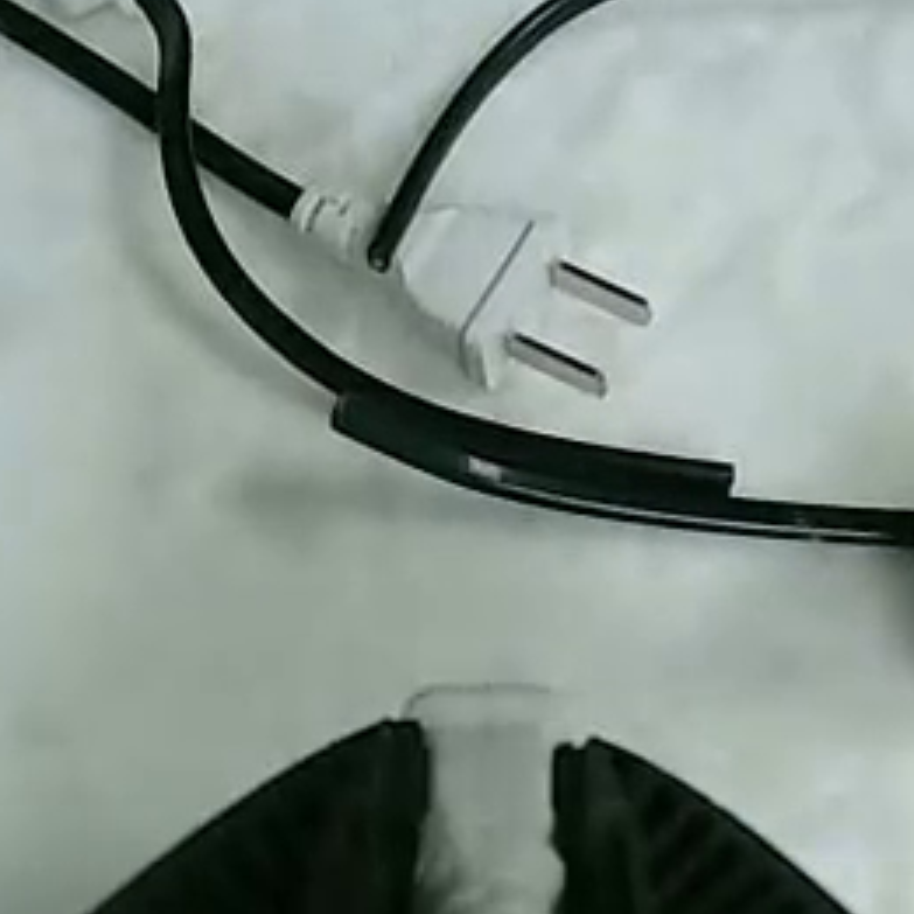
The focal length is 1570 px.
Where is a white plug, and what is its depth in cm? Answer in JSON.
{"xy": [474, 877], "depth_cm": 12.0}
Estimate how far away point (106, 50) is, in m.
0.247
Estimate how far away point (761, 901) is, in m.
0.112
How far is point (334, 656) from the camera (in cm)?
20.8
